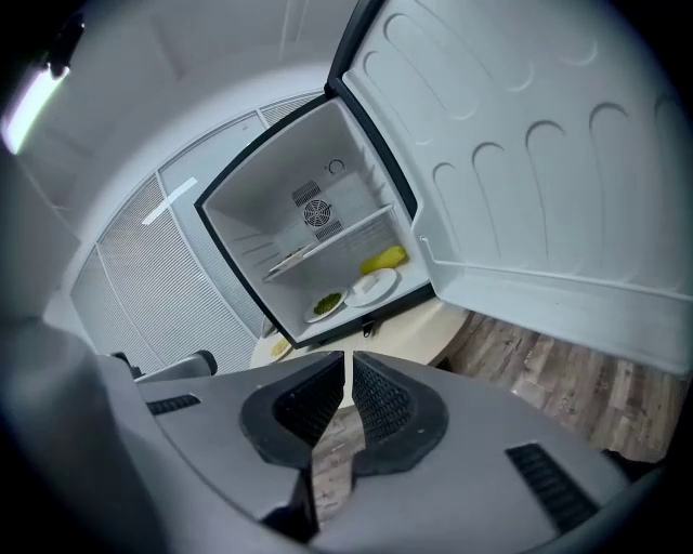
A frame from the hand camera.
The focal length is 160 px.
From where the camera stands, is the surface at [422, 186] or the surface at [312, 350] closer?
For the surface at [422, 186] versus the surface at [312, 350], closer to the camera is the surface at [422, 186].
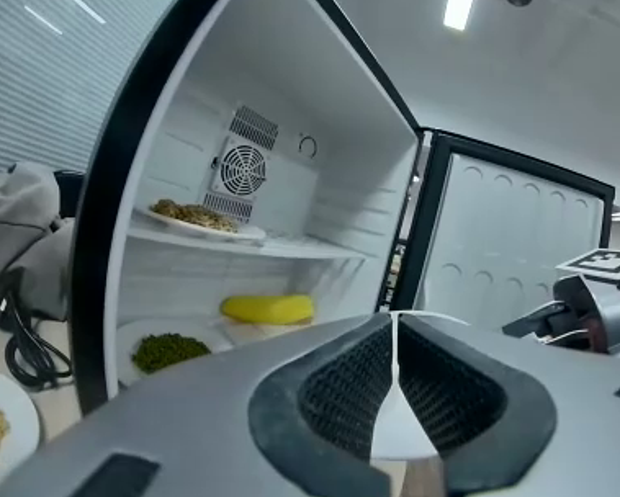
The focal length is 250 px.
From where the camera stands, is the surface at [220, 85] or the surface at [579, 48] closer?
For the surface at [220, 85] versus the surface at [579, 48], closer to the camera is the surface at [220, 85].
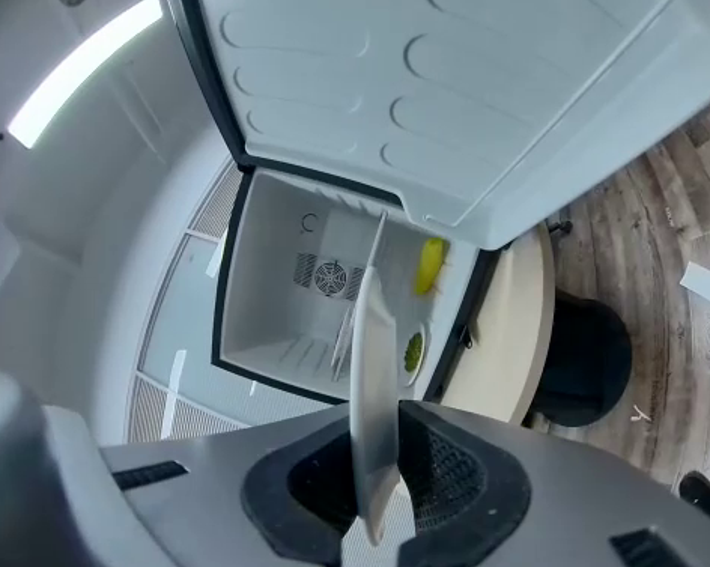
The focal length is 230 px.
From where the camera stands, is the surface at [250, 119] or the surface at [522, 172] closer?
For the surface at [250, 119] versus the surface at [522, 172], closer to the camera is the surface at [522, 172].
